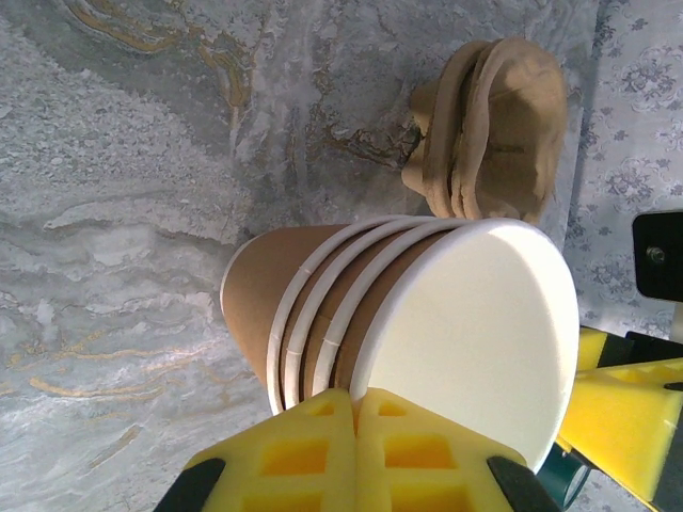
Prompt: I'd like to know the distance between point (144, 99) and point (451, 240). [metres] A rough figure will do.
Response: 0.14

Prompt: Give the depth of point (507, 403) relative to the camera. [metres] A rough figure will do.
Response: 0.14

Prompt: Estimate how far from the lens point (51, 458) is. [metres] A rough figure will do.
Response: 0.17

Prompt: Does point (602, 185) lie beyond 0.24 meters of the camera?
Response: yes

Prompt: Tell me which of point (339, 386) and point (606, 33) is more distant from the lens.
Response: point (606, 33)

Prompt: How do point (144, 99) and point (451, 240) compare, which is closer to the camera?
Response: point (451, 240)

Prompt: Determine the distance from point (507, 403) to point (51, 458). [metres] A rough figure will do.
Response: 0.18

Prompt: What is the direct line distance between point (602, 185) and point (606, 33) in metres? A rough figure will do.
Response: 0.17

